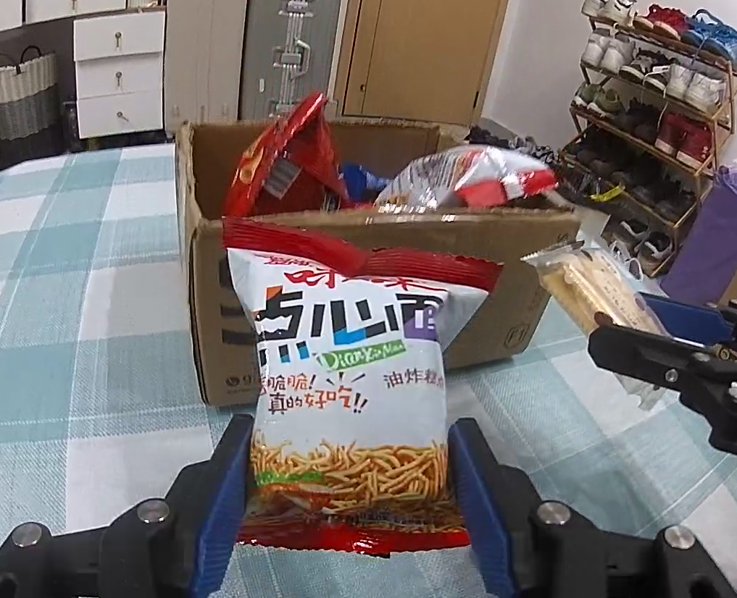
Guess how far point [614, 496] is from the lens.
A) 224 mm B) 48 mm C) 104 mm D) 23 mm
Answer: A)
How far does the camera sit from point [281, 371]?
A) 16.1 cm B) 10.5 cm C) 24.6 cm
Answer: B)
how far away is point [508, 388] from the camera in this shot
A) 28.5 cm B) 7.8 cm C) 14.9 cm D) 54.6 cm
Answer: A)
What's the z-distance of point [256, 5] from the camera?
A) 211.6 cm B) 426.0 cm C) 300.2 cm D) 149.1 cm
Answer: D)
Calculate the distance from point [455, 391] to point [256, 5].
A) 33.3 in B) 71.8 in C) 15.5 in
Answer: B)
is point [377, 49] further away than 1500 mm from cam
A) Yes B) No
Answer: A)
